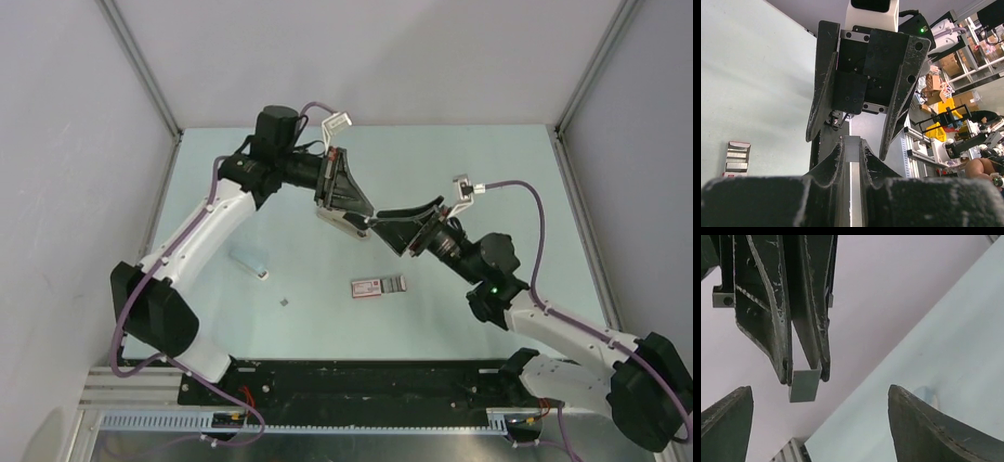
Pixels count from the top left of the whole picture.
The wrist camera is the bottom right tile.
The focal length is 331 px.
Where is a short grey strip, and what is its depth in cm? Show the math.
Pixel: (805, 387)
Opposite edges: (791, 383), (817, 387)
Size in the image = √((817 − 791)² + (387 − 383)²) = 26 px
Physical size ≈ 1.3 cm
Distance from the camera = focal length × physical size / size in the image = 331 × 1.3 / 26 = 16.6 cm
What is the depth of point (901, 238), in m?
0.747
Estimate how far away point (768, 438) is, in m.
0.792
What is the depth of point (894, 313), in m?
0.781
